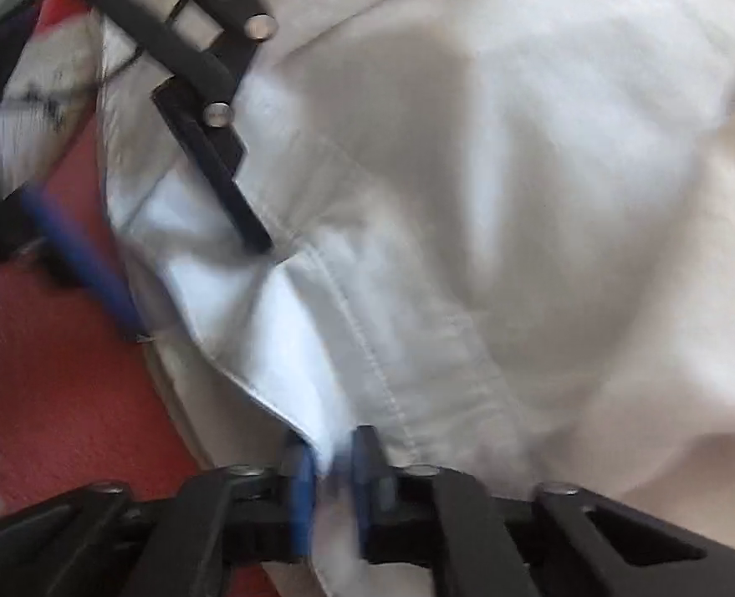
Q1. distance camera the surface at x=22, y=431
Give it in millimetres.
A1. I'd estimate 195 mm.

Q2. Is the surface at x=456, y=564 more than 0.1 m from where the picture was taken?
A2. No

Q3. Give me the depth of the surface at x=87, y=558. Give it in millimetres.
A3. 70 mm.

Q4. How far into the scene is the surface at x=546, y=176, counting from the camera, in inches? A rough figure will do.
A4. It's roughly 6 in from the lens.

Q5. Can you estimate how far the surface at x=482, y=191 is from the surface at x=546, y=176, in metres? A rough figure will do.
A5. approx 0.02 m

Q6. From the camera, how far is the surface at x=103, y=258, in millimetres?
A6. The surface at x=103, y=258 sits about 215 mm away.

